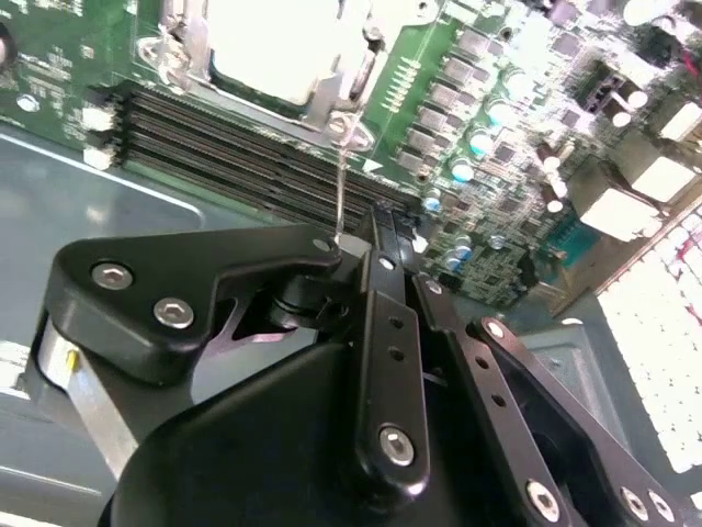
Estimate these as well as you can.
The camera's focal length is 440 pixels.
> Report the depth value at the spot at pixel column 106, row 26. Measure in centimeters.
roughly 17.1 cm
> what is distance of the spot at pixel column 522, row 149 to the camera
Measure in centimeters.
roughly 18.5 cm
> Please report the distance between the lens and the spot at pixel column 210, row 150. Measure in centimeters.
roughly 20.1 cm
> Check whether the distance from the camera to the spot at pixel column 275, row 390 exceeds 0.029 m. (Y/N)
Y
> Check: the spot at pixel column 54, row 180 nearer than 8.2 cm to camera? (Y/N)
N
